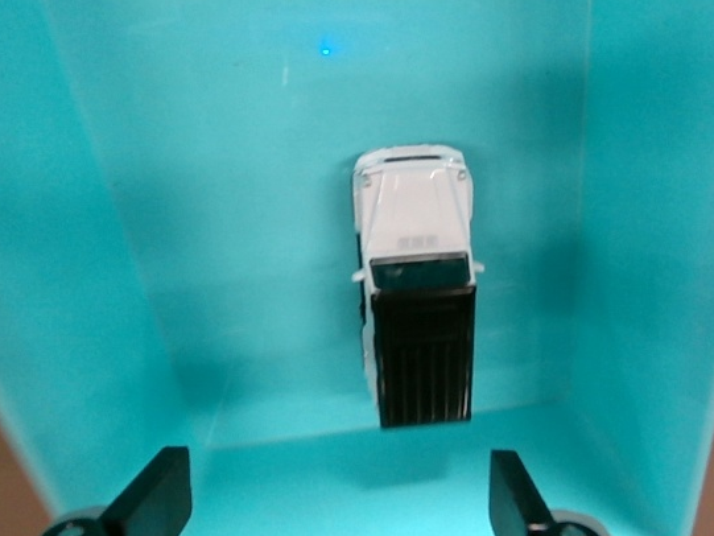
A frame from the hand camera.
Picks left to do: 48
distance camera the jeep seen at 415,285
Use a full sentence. The jeep seen at 415,285 appears at a camera distance of 0.206 m.
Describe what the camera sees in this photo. A toy vehicle with a white front and a black roof sits inside a turquoise bin, seen from above. Two dark gripper fingers reach in from the bottom edge, and a small bright blue spot of light shows on the bin's surface near the top.
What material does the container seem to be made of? Plastic, by the look of it
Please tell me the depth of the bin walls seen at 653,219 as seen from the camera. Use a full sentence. From the lens, the bin walls seen at 653,219 is about 0.187 m away.
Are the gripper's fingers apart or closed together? Apart
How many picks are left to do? 48 picks
